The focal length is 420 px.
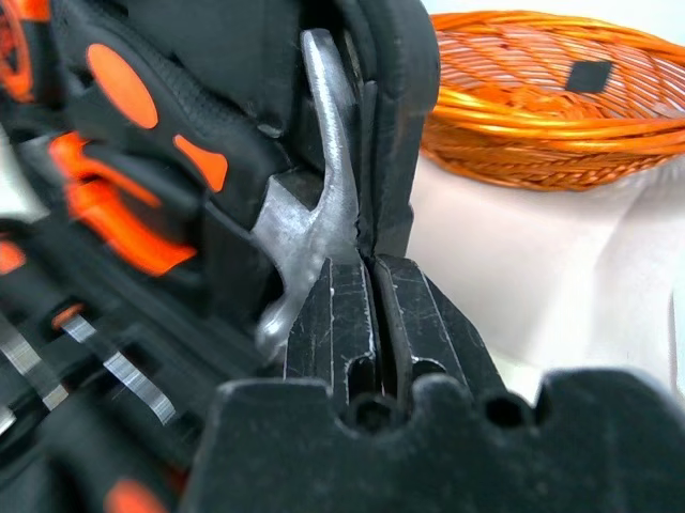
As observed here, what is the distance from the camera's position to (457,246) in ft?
0.828

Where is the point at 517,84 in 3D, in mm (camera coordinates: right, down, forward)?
(151, -143, 351)

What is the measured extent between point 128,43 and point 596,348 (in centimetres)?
22.6

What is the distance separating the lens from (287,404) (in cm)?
5.9

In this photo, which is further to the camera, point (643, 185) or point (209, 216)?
point (643, 185)

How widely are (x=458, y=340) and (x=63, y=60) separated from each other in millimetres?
176

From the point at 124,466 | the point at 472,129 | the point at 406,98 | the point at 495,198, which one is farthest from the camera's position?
the point at 495,198

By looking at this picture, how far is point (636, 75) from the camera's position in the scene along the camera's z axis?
0.974ft

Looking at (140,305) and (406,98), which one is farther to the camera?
(140,305)

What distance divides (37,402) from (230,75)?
0.151 m

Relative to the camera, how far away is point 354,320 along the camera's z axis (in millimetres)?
72

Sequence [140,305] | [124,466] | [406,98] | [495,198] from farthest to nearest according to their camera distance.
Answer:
[495,198] > [140,305] > [124,466] > [406,98]

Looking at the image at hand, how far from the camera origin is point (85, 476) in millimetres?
137

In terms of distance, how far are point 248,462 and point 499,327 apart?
181 mm

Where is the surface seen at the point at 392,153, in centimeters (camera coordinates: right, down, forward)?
(1.2, -2.2, 9.2)

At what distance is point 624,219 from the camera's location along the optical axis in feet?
0.875

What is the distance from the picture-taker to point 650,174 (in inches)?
11.71

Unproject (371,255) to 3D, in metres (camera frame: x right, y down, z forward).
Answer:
(0.009, 0.000, 0.105)

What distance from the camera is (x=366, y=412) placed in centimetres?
6.3

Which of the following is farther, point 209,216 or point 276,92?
point 209,216

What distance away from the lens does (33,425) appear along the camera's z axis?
0.158 m
